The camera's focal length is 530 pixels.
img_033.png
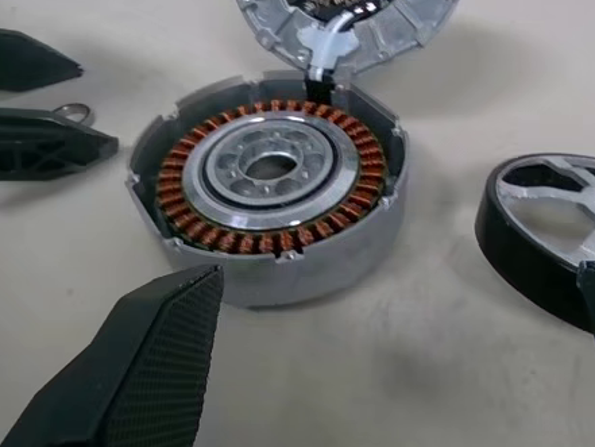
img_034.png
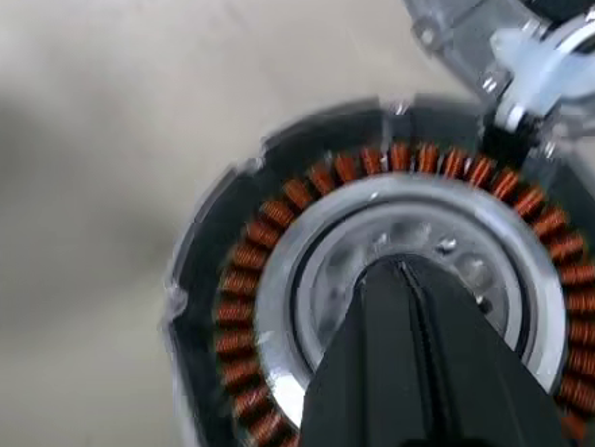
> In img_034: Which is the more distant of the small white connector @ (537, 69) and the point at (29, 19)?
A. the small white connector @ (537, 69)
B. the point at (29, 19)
B.
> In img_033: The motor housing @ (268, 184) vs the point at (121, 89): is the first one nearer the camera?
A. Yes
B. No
A.
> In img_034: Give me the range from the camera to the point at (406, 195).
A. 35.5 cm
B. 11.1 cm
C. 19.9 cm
B.
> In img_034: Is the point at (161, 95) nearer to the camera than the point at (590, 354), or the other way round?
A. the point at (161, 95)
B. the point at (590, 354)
B.
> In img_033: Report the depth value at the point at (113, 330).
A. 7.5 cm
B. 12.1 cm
A.
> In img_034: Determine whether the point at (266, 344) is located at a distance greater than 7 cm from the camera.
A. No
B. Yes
B.
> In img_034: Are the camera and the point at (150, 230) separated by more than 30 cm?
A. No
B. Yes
A.
